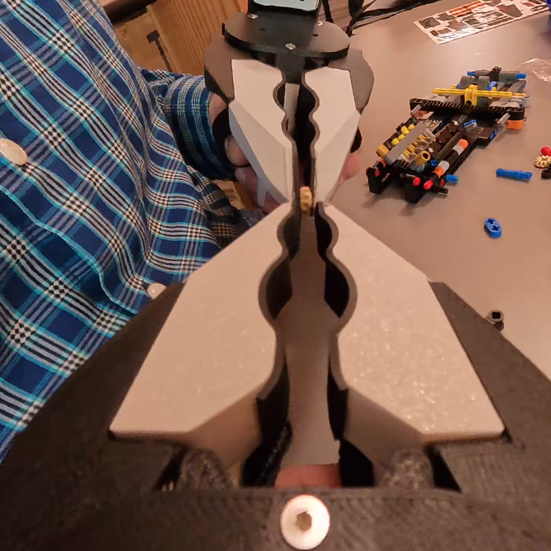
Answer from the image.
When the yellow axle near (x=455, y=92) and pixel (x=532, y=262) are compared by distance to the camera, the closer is pixel (x=532, y=262).
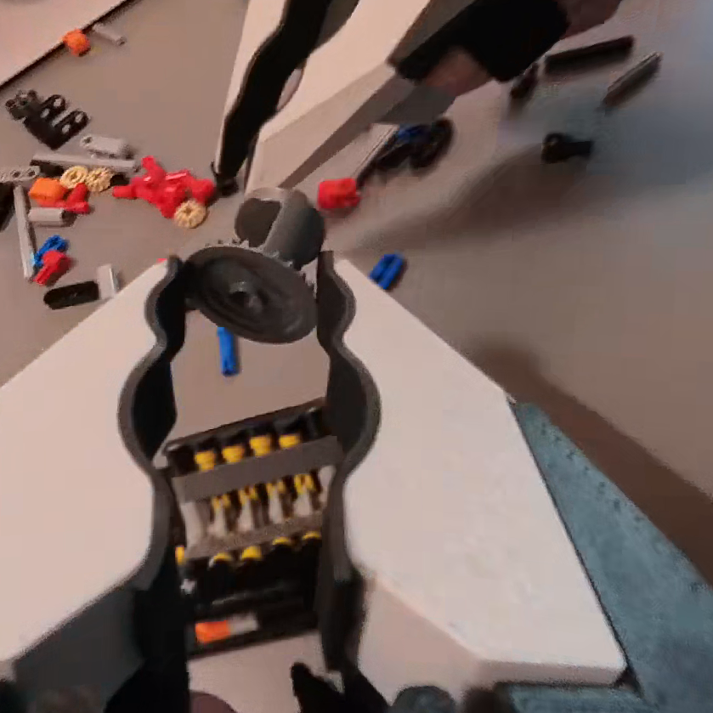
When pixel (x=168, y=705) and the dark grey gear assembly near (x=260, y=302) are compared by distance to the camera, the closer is the dark grey gear assembly near (x=260, y=302).
